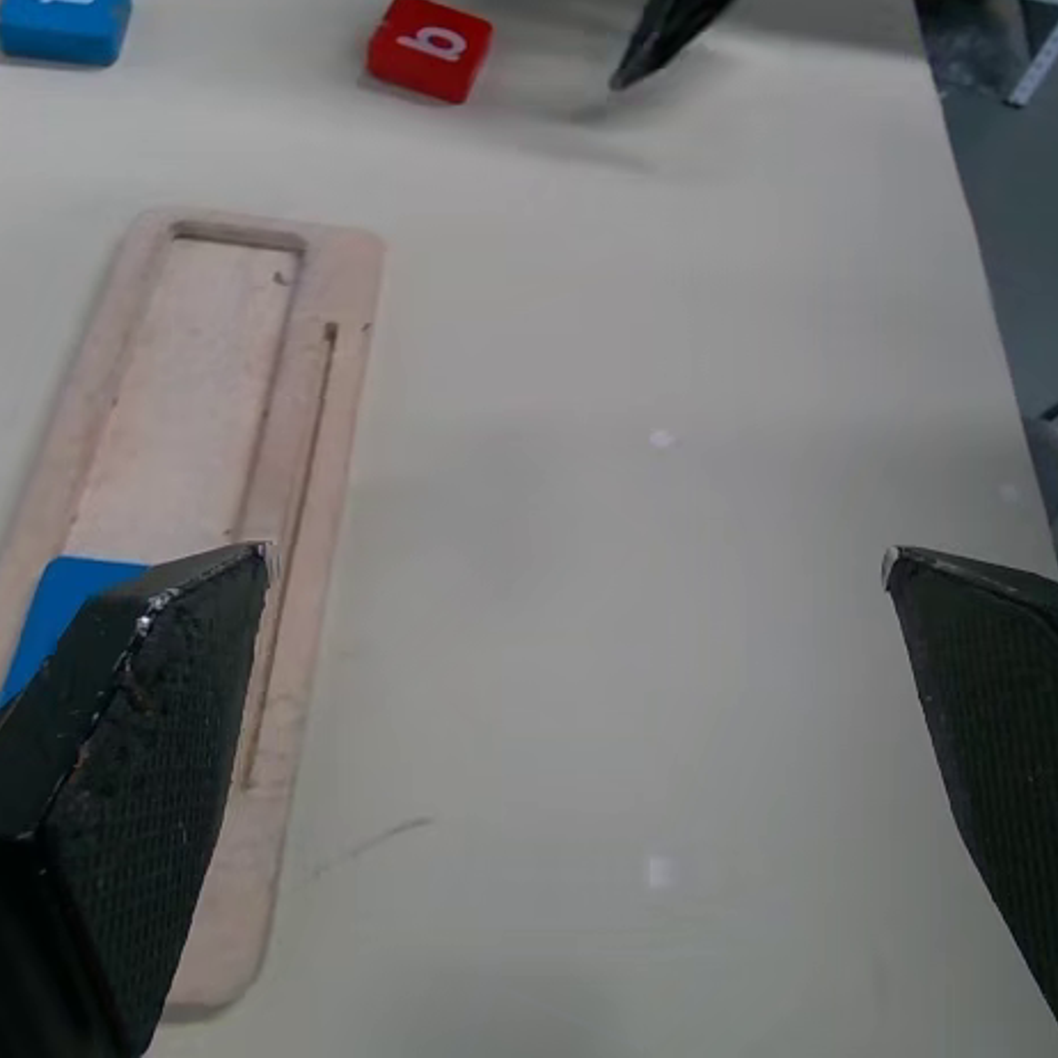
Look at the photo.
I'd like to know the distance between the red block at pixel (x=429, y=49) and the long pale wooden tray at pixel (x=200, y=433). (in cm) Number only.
13.8

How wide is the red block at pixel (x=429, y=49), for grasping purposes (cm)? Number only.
3.0

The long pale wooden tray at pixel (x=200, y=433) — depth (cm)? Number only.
18.7

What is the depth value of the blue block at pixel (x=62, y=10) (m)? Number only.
0.241

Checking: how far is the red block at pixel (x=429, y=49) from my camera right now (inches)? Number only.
10.0

